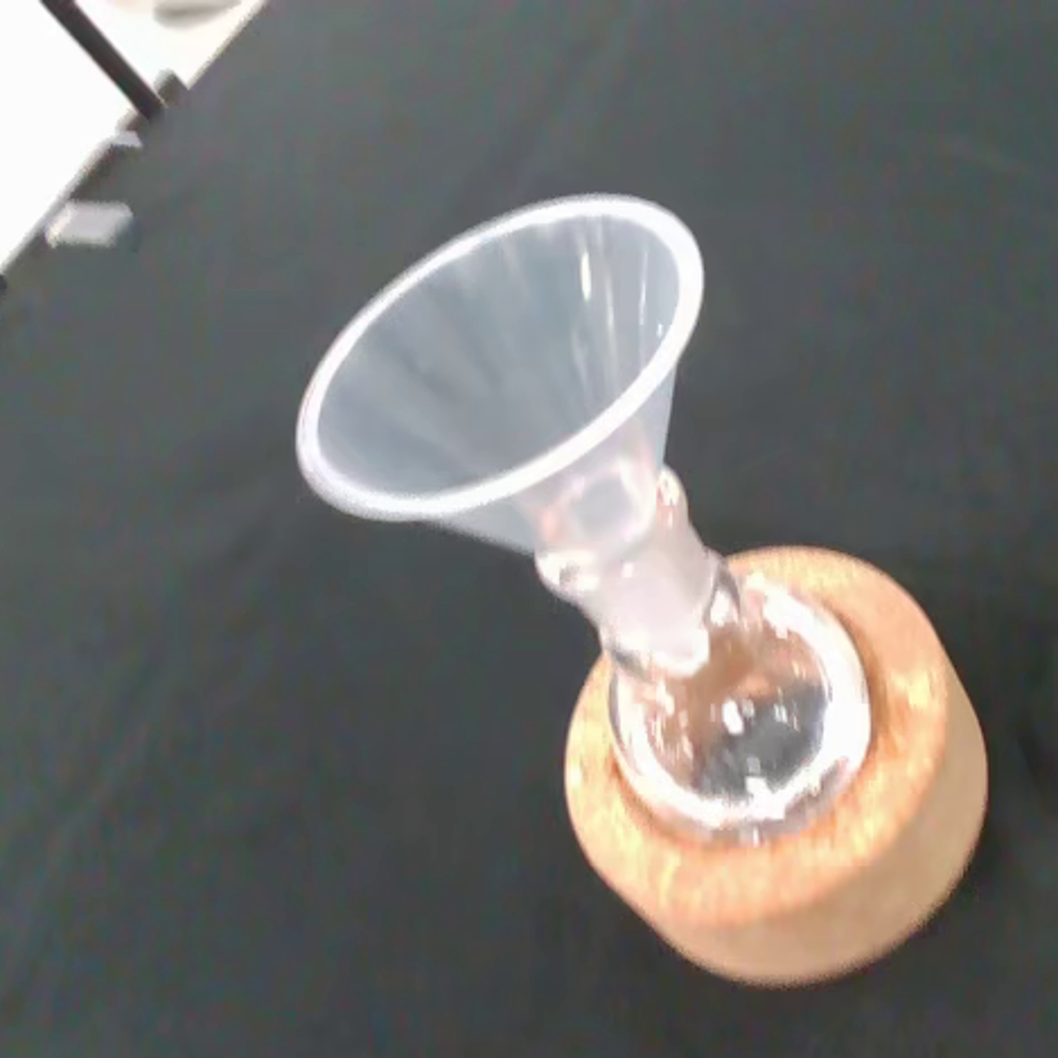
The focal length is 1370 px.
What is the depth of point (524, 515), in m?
0.199
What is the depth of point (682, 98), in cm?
46.5
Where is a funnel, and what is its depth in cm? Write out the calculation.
Location: (492, 400)
Edge pixels: (407, 270), (869, 711)
Span in the image = √((869 - 407)² + (711 - 270)²) = 639 px
Real span ≈ 11.4 cm
Distance from the camera = focal length × real span / span in the image = 1370 × 11.4 / 639 = 24.4 cm
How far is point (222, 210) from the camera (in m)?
0.555
